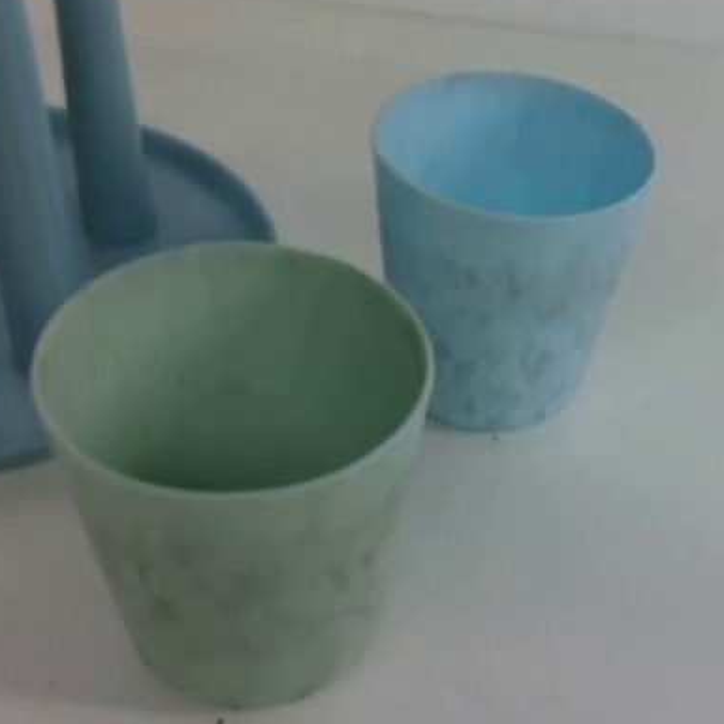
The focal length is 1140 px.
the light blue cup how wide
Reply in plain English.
A grasp on the light blue cup requires a jaw opening of about 6.7 cm.
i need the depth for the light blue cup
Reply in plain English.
The z-distance from the camera to the light blue cup is 28.7 cm.
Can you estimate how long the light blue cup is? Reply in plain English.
The real-world length of the light blue cup comes to approximately 10.6 cm.
